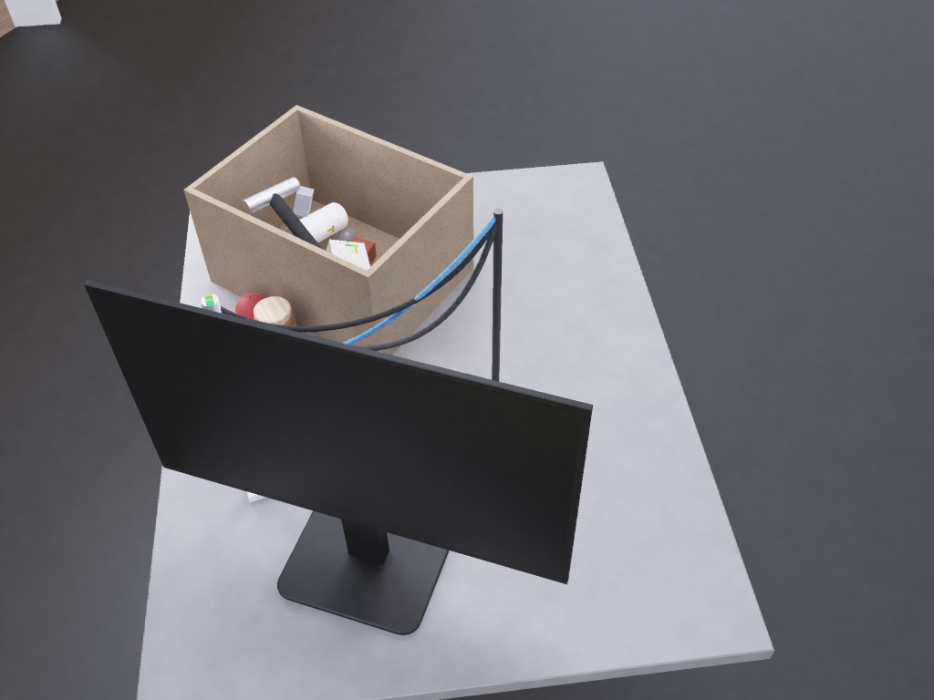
how much further is the block near (303,201) than the monitor near (356,451) from the cam
Use a full sentence. The extra depth of the block near (303,201) over the monitor near (356,451) is 1.9 feet.
Say the depth of point (732,229). Use a full sentence. Point (732,229) has a depth from the camera of 10.1 feet.
Camera distance of point (135,38)? Use a full sentence. The estimated depth of point (135,38) from the camera is 12.8 feet.
How far is the ball near (346,234) away from the block near (303,201)? Use a full sentence. The ball near (346,234) and the block near (303,201) are 0.4 feet apart.
If you measured straight from point (325,611) to the monitor near (356,451) with a ruler, what would you get? Use a full sentence. The Euclidean distance from point (325,611) to the monitor near (356,451) measures 1.0 feet.
